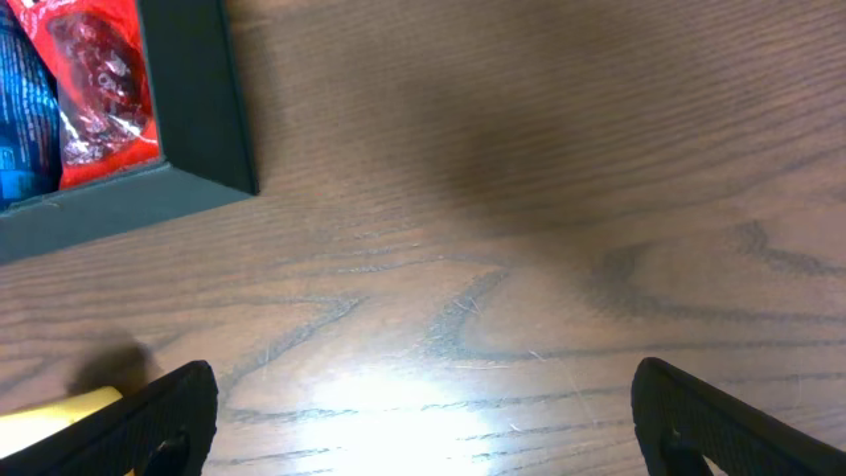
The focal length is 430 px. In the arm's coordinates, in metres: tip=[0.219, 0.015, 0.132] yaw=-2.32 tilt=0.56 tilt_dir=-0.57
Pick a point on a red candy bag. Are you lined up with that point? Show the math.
Red candy bag: pixel (83, 32)
Spot straight below the gripper: (449, 331)
Gap right in the picture ≈ -0.192 m
Gap up in the picture ≈ 0.158 m
Picture right, in the arm's axes = (cos(yaw), sin(yaw)) = (cos(-2.32), sin(-2.32)) = (-0.681, -0.732)
Picture up, in the arm's axes = (-sin(yaw), cos(yaw)) = (0.732, -0.681)
Move = gap right · picture right + gap up · picture up = -0.192 · (-0.681, -0.732) + 0.158 · (0.732, -0.681) = (0.246, 0.033) m
Goal = tip + move = (0.219, 0.015) + (0.246, 0.033) = (0.465, 0.048) m
Distance to move = √(0.246² + 0.033²) = 0.248 m
Lined up (within 0.02 m)? 0.248 ≥ 0.02, so no
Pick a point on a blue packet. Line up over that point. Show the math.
Blue packet: pixel (31, 165)
Spot straight below the gripper: (449, 331)
Gap right in the picture ≈ -0.239 m
Gap up in the picture ≈ 0.092 m
Picture right, in the arm's axes = (cos(yaw), sin(yaw)) = (cos(-2.32), sin(-2.32)) = (-0.681, -0.732)
Picture up, in the arm's axes = (-sin(yaw), cos(yaw)) = (0.732, -0.681)
Move = gap right · picture right + gap up · picture up = -0.239 · (-0.681, -0.732) + 0.092 · (0.732, -0.681) = (0.230, 0.112) m
Goal = tip + move = (0.219, 0.015) + (0.230, 0.112) = (0.449, 0.127) m
Distance to move = √(0.230² + 0.112²) = 0.256 m
Lined up already (within 0.02 m)? 0.256 ≥ 0.02, so no
